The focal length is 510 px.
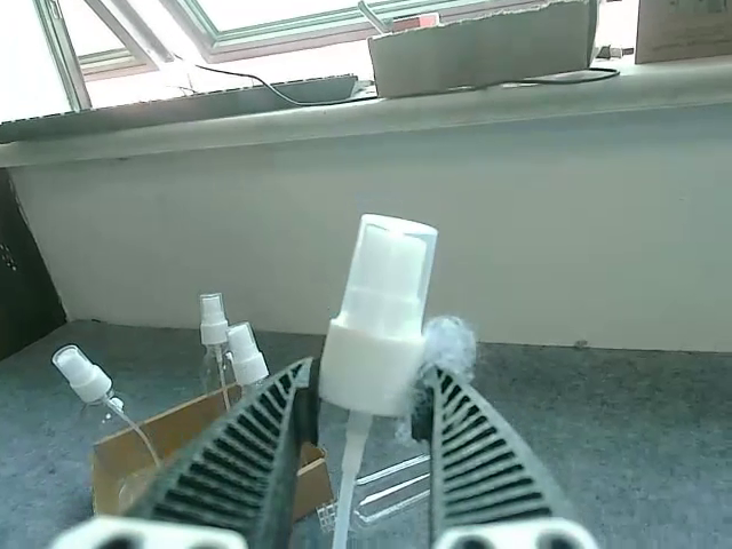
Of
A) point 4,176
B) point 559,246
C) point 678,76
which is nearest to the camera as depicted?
point 678,76

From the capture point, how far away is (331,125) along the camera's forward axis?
0.48 m

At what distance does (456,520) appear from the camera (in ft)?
0.26

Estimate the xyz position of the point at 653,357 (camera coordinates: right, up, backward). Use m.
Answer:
(0.261, -0.078, -0.492)

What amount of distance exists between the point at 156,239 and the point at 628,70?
55.1 cm

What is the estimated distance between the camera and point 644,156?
436 millimetres

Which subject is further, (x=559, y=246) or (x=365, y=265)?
(x=559, y=246)

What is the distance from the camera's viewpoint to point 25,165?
0.63m

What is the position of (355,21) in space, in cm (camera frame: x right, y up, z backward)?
(-3.6, 39.1, -79.5)

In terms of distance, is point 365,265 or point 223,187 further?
point 223,187

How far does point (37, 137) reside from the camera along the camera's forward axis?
1.969ft

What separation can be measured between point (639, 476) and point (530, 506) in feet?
1.17

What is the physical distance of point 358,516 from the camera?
0.38 m

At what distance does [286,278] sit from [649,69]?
41.9cm

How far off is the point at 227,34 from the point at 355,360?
90.1 centimetres

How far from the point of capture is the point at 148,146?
558 mm

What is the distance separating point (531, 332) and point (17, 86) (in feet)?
2.34

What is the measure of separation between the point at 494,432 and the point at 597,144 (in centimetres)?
40.9

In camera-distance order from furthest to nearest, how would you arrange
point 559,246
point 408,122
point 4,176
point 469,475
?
point 4,176 → point 559,246 → point 408,122 → point 469,475

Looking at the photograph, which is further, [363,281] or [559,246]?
[559,246]

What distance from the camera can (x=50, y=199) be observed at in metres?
0.68

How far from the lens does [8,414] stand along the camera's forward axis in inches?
22.40

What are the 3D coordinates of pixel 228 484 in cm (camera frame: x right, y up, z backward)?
(-2.5, -3.5, -8.7)
